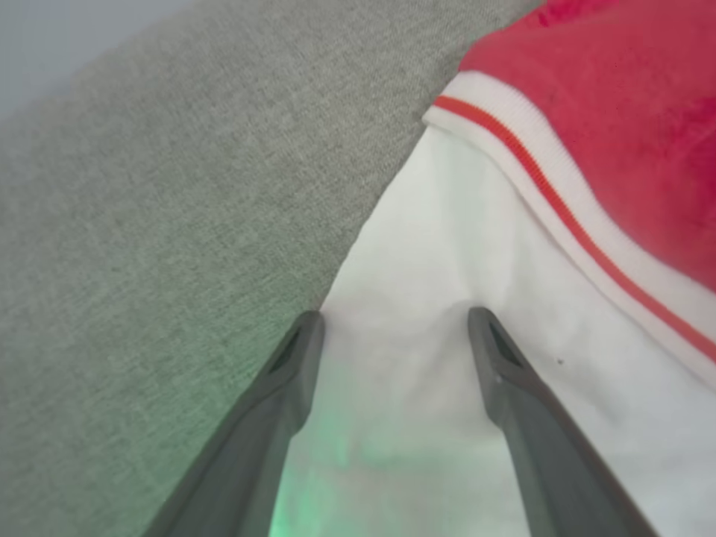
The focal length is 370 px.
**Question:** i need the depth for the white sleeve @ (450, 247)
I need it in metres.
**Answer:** 0.109 metres

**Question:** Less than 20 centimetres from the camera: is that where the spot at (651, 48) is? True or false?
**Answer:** true

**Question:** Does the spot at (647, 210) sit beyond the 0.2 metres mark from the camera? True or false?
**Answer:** false

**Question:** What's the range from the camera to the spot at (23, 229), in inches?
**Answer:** 4.4 inches

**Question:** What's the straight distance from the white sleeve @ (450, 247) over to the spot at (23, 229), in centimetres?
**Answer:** 12.3 centimetres

